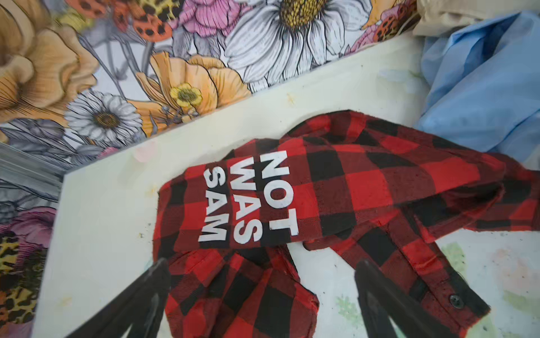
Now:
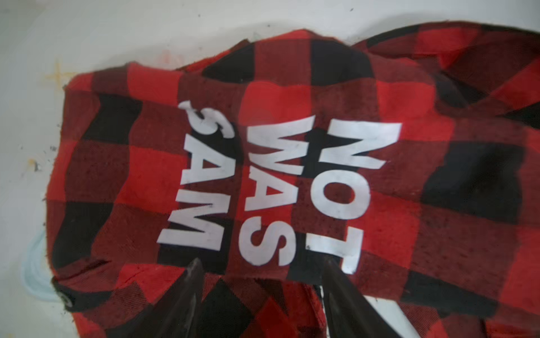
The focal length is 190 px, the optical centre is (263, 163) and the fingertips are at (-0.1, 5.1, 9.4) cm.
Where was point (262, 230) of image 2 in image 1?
[244, 226]
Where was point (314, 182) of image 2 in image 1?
[264, 192]
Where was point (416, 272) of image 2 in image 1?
[322, 215]
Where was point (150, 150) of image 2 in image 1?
[192, 203]
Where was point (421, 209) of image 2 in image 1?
[313, 184]
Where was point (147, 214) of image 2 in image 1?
[193, 231]
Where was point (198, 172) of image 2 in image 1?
[212, 206]
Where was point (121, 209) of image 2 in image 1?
[182, 232]
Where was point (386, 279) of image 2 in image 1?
[312, 227]
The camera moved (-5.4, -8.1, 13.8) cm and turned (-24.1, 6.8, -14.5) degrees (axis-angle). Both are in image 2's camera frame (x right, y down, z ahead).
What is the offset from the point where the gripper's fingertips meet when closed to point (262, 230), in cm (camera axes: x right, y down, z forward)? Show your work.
Same point in image 1: (244, 226)
Lens distortion: small
Corrected for the turn = (244, 226) rotated by (24.1, -6.8, 14.5) degrees = (217, 136)
Parallax in y = 136 - 230 = -94 px
Pixels from centre = 136 - 163 = -27 px
Depth = (focal length · move down - pixels from centre · move ahead) / parallax = (190 · (-8.1) - (-27) · 13.8) / (-94) = (-1539 - (-372.6)) / (-94) = -1166.4 / (-94) = 12.4 cm
Right of the camera ≈ -0.1 cm
Down from the camera ≈ 4.1 cm
Offset = (right, down, depth) - fingertips = (-0.1, 4.1, 12.4) - (-0.1, 5.1, 9.4) = (0.0, -1.0, 3.0) cm
Between the fingers? no
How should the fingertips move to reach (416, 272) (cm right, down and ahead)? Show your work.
Same point in image 1: (322, 215)
Lens distortion: small
Corrected for the turn = (322, 215) rotated by (24.1, -6.8, 14.5) degrees = (292, 144)
Parallax in y = 144 - 272 = -128 px
Pixels from centre = 144 - 163 = -19 px
Depth = (focal length · move down - pixels from centre · move ahead) / parallax = (190 · (-8.1) - (-19) · 13.8) / (-128) = (-1539 - (-262.2)) / (-128) = -1276.8 / (-128) = 10.0 cm
Right of the camera ≈ 8.1 cm
Down from the camera ≈ 5.4 cm
Offset = (right, down, depth) - fingertips = (8.1, 5.4, 10.0) - (-0.1, 5.1, 9.4) = (8.2, 0.3, 0.6) cm
Between the fingers? no
